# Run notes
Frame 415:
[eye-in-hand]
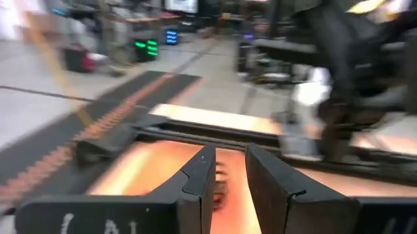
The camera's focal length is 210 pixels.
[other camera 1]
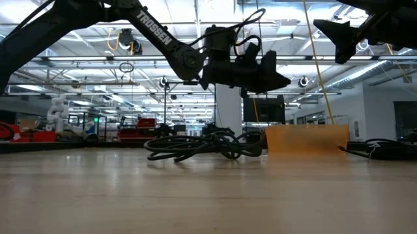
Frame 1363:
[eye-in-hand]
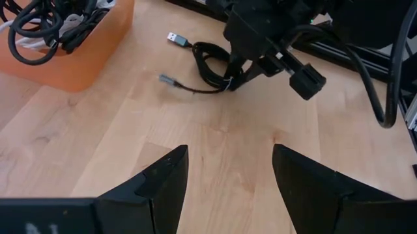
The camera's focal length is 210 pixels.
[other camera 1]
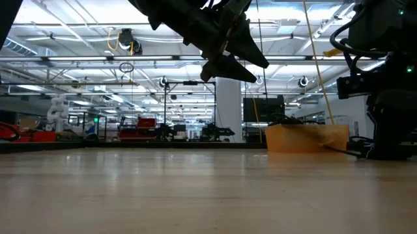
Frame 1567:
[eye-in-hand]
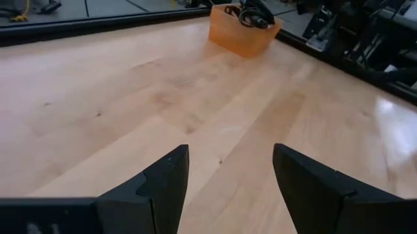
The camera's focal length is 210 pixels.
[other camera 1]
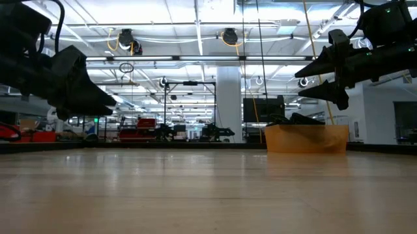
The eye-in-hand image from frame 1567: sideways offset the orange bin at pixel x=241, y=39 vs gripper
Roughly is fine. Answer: Right by 5 cm
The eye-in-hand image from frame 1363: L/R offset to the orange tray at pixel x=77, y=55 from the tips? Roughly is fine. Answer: Left by 14 cm
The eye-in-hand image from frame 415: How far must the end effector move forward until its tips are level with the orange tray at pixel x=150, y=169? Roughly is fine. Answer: 14 cm
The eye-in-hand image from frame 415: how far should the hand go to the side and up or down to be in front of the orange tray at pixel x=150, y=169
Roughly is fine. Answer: Left by 9 cm, down by 10 cm
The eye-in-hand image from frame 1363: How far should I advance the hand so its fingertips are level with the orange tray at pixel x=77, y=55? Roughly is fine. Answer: 12 cm
